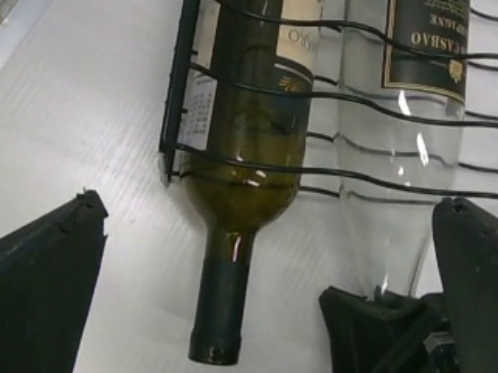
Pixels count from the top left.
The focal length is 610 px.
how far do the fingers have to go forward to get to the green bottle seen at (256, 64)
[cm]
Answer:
18
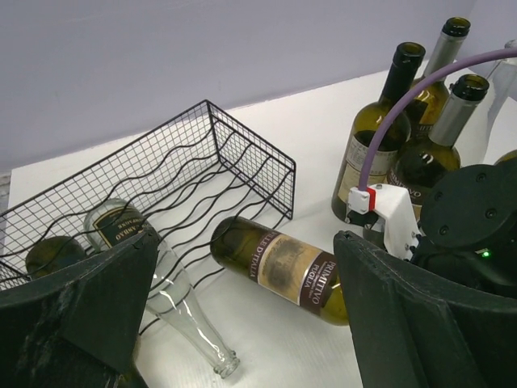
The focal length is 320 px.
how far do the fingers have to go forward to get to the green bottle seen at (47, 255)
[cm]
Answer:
13
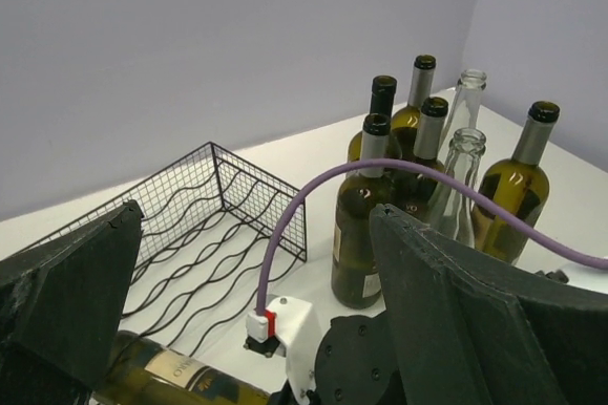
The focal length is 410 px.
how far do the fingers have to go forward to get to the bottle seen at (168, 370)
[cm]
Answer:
2
